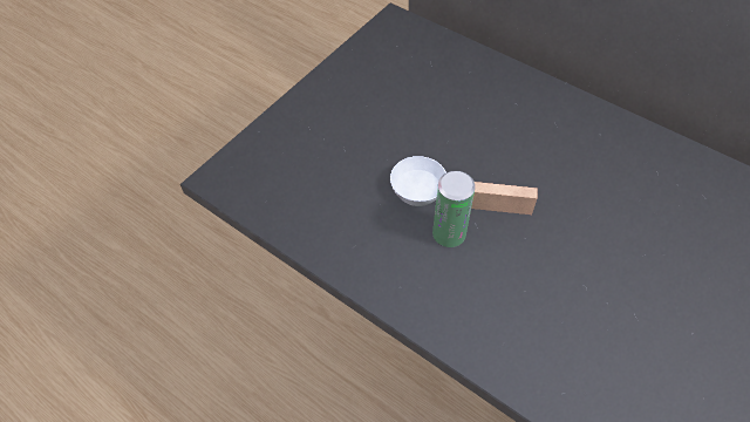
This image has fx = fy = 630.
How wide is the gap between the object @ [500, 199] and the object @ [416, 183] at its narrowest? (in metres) Approximately 0.02 meters.
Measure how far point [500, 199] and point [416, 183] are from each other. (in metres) Approximately 0.14 meters.
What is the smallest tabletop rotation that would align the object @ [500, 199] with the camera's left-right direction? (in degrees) Approximately 8 deg.
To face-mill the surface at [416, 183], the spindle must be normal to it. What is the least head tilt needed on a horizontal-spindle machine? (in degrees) Approximately 90 deg.
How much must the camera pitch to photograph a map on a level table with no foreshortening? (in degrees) Approximately 35 deg.
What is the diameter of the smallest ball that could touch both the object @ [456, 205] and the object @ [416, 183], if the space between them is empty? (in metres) Approximately 0.03 meters.
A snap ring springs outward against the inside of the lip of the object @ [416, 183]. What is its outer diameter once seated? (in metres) Approximately 0.09 meters.
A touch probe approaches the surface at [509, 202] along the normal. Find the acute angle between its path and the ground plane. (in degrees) Approximately 0 deg.
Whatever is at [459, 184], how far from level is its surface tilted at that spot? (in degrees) Approximately 0 deg.
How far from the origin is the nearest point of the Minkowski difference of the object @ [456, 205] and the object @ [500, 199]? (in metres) Approximately 0.03 meters.
